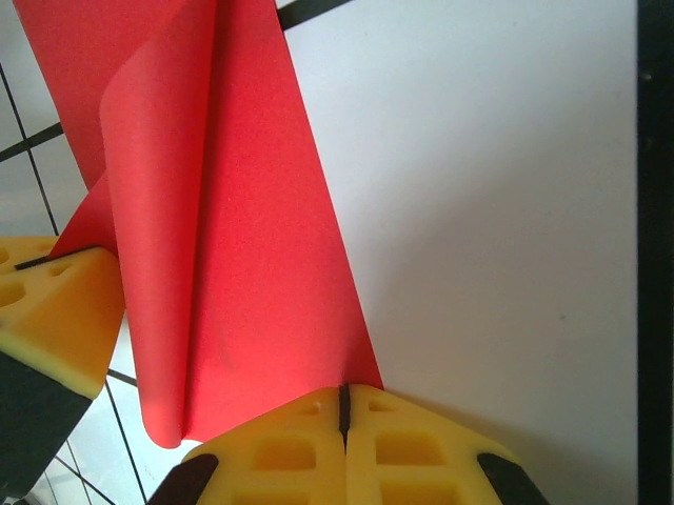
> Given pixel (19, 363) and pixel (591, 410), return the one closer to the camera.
Should be pixel (591, 410).
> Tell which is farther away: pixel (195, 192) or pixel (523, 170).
The more distant is pixel (195, 192).
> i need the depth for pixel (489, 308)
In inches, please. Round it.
Looks like 3 in.
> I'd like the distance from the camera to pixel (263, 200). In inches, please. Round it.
Roughly 4 in from the viewpoint.
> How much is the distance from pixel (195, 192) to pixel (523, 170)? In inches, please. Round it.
Close to 3 in.
